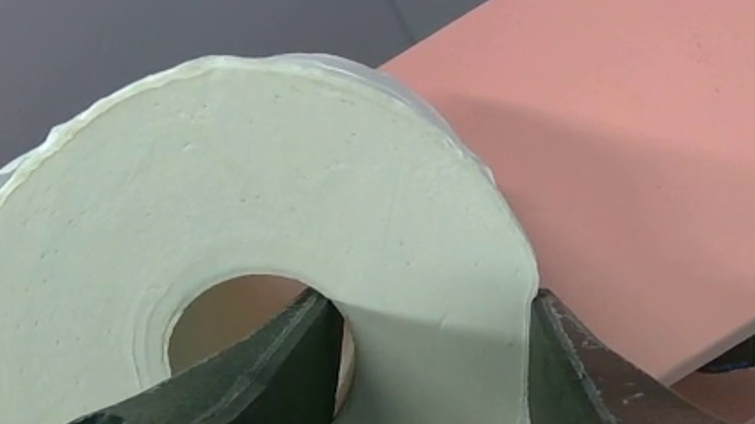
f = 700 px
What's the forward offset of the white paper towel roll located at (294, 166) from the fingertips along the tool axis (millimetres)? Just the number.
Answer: 5
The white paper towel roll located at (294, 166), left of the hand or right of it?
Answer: left
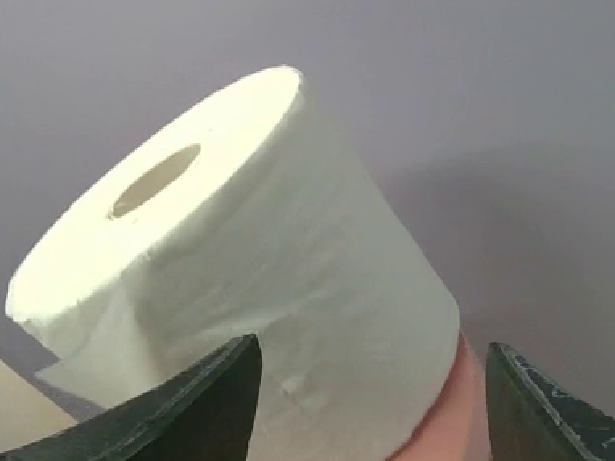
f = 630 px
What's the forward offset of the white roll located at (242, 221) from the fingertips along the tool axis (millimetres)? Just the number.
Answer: 31
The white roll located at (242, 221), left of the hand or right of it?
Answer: left
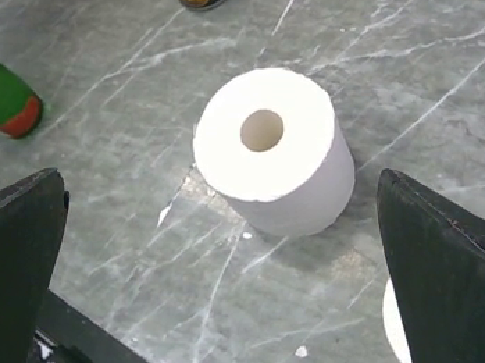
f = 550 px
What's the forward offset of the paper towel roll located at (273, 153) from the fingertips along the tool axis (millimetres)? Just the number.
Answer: 155
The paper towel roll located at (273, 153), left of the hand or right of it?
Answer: right
